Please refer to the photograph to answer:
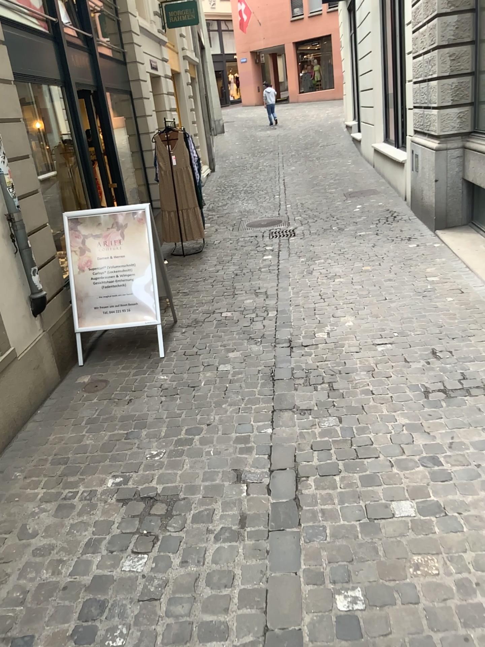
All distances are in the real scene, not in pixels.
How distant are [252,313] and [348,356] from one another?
1247mm

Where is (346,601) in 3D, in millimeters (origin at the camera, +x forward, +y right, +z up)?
(1806, 351, -954)

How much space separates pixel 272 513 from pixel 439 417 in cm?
109

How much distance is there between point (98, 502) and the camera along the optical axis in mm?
2482

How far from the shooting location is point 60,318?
156 inches

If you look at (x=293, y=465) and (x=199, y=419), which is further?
(x=199, y=419)

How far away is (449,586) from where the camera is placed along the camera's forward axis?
1.82 meters

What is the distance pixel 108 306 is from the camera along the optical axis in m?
4.08

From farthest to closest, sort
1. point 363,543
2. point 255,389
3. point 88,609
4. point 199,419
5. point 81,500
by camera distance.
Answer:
point 255,389 > point 199,419 > point 81,500 > point 363,543 > point 88,609

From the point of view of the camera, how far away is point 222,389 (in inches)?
135

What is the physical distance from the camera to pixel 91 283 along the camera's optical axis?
4.09m

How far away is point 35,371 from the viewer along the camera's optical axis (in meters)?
3.44

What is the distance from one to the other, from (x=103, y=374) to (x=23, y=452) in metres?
0.99

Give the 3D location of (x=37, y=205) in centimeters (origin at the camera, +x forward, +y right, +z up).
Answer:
(368, -139, 76)

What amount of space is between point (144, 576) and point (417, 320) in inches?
112

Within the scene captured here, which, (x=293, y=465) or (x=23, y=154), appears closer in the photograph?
(x=293, y=465)

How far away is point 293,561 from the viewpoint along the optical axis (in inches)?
79.4

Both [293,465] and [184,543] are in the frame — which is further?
[293,465]

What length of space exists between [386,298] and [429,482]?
2507 mm

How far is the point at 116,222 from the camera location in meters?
4.08

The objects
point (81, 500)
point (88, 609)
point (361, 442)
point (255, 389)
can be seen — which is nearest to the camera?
point (88, 609)

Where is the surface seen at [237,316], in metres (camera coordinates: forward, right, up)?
(4.67, -0.03, 0.00)

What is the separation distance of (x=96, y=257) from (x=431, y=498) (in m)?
2.91
